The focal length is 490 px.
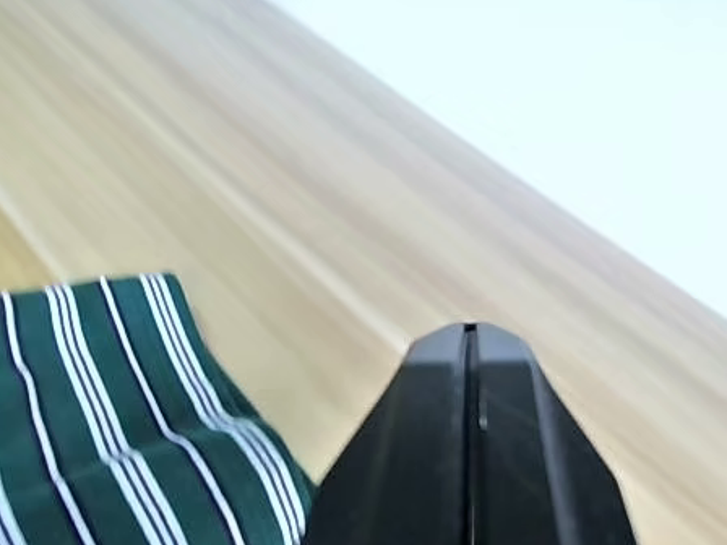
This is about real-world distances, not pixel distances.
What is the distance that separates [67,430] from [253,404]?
0.070 metres

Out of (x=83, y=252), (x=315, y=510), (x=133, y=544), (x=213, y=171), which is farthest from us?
(x=213, y=171)

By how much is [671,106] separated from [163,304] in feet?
1.736

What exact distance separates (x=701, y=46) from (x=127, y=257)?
0.550 meters

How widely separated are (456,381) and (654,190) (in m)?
0.576

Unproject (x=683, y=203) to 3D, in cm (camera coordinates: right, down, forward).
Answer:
(36.2, -7.9, 52.3)

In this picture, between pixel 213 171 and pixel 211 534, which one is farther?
pixel 213 171

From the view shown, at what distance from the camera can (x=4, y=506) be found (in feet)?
0.561

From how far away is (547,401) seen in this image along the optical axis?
0.065m

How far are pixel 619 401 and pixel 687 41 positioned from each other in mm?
384

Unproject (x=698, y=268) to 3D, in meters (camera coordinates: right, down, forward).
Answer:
(0.389, -0.006, 0.532)

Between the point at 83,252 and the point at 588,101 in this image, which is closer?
the point at 83,252

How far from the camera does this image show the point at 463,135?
0.636m

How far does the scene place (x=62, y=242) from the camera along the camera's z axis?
0.277 meters

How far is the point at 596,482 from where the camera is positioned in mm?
56

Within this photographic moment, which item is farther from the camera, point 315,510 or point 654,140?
point 654,140

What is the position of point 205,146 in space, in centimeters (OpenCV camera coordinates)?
(-11.4, -9.1, 38.5)

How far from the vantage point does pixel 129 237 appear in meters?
0.297

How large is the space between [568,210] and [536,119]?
0.117 meters

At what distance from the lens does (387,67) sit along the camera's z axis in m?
0.665

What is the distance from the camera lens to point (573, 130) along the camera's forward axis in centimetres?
56.4

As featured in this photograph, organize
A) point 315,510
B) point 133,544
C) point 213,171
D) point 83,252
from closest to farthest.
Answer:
point 315,510, point 133,544, point 83,252, point 213,171

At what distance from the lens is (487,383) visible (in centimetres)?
6.8
